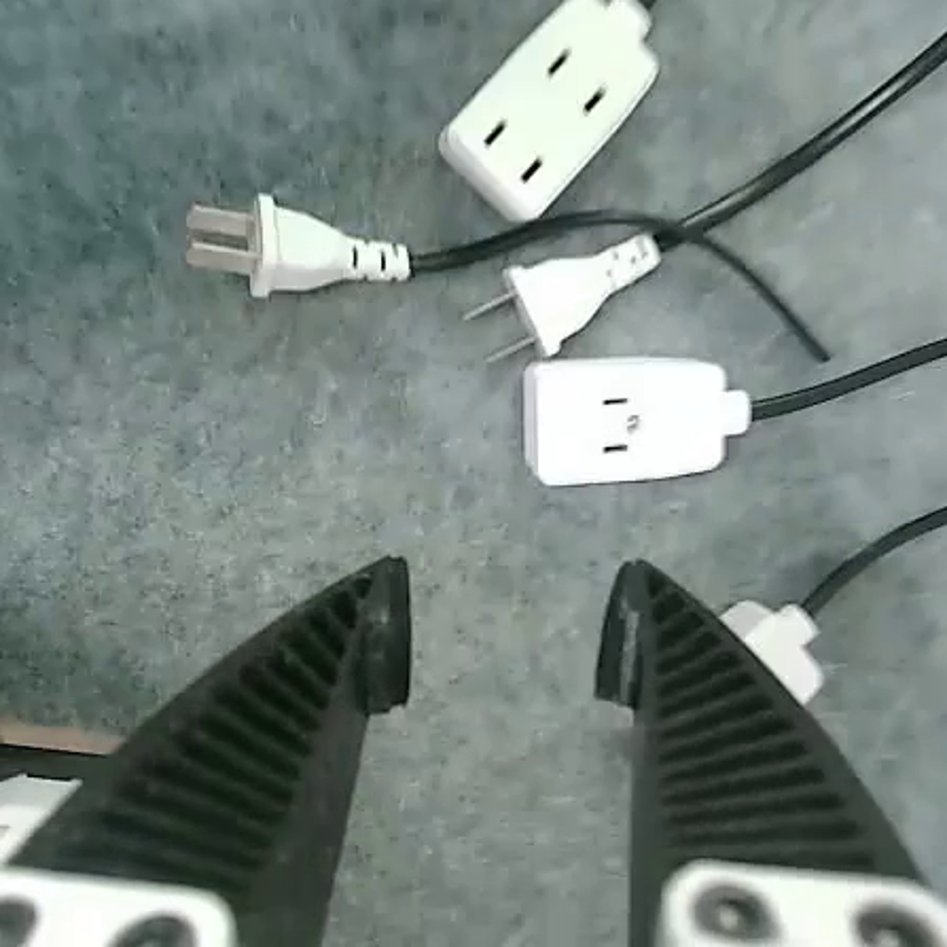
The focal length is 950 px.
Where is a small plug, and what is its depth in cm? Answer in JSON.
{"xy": [562, 291], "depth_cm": 24.1}
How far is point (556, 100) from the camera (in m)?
0.225
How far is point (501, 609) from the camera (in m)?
0.263
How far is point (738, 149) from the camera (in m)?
0.248
